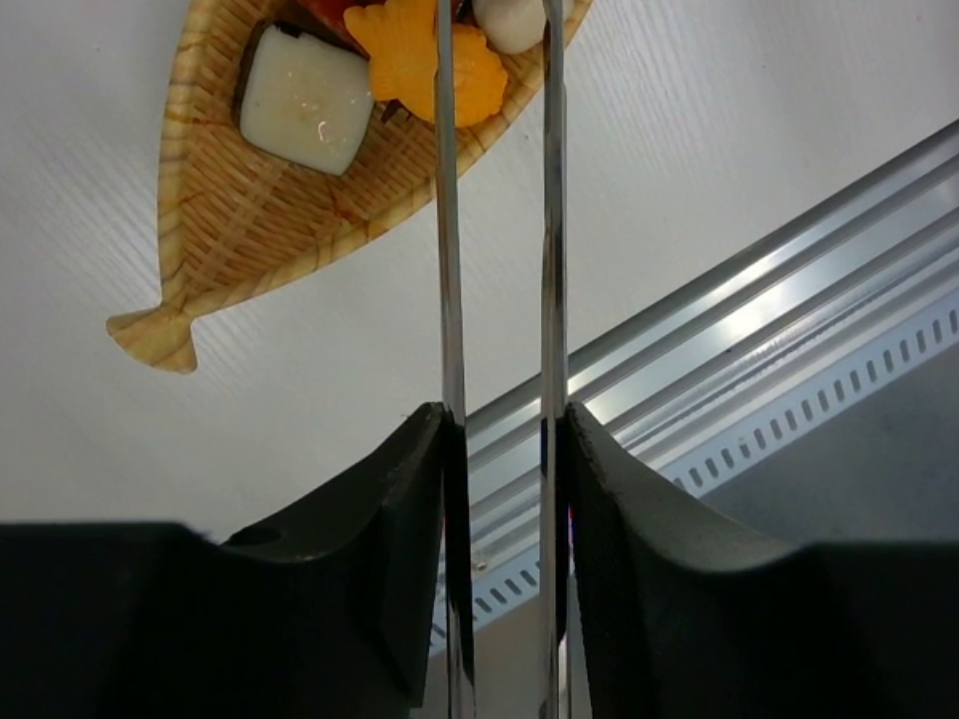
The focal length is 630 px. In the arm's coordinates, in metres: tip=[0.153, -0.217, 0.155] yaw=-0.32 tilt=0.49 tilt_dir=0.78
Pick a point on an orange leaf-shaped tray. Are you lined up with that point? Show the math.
Orange leaf-shaped tray: at (253, 221)
Spot straight below the gripper: (429, 242)
Error right in the picture ≈ -0.069 m
Error up in the picture ≈ 0.021 m
Picture right, in the arm's axes = (cos(yaw), sin(yaw)) = (cos(-0.32), sin(-0.32)) = (0.949, -0.315)
Picture up, in the arm's axes = (-sin(yaw), cos(yaw)) = (0.315, 0.949)
Move = error right × picture right + error up × picture up = -0.069 × (0.949, -0.315) + 0.021 × (0.315, 0.949) = (-0.059, 0.042) m
Goal = tip + move = (0.153, -0.217) + (-0.059, 0.042) = (0.094, -0.175) m
Distance to move = √((-0.059)² + 0.042²) = 0.072 m
Lined up (within 0.02 m)? 0.072 ≥ 0.02, so no
